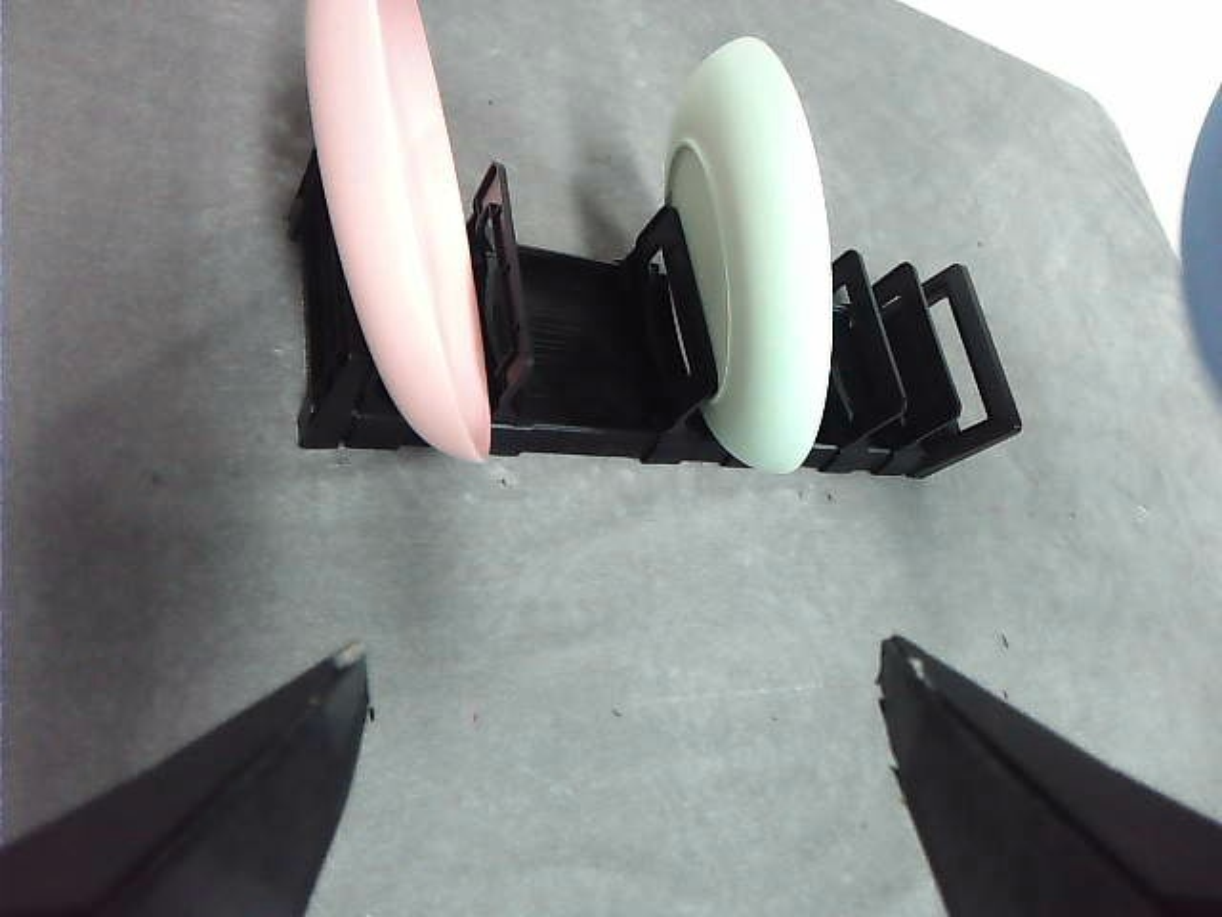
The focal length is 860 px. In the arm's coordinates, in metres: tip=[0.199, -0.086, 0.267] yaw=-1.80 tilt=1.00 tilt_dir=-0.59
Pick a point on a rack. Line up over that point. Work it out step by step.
Rack: at (575, 365)
Where the gripper would land: (291, 868)
Error right in the picture: about 0.095 m
Error up in the picture: about 0.245 m
Picture right, in the arm's axes = (cos(yaw), sin(yaw)) = (cos(-1.80), sin(-1.80)) = (-0.227, -0.974)
Picture up, in the arm's axes = (-sin(yaw), cos(yaw)) = (0.974, -0.227)
Move = error right * picture right + error up * picture up = 0.095 * (-0.227, -0.974) + 0.245 * (0.974, -0.227) = (0.217, -0.148) m
Goal = tip + move = (0.199, -0.086) + (0.217, -0.148) = (0.416, -0.234) m
Distance to move = sqrt(0.217^2 + (-0.148)^2) = 0.263 m
Lined up already (within 0.02 m)? 0.263 >= 0.02, so no
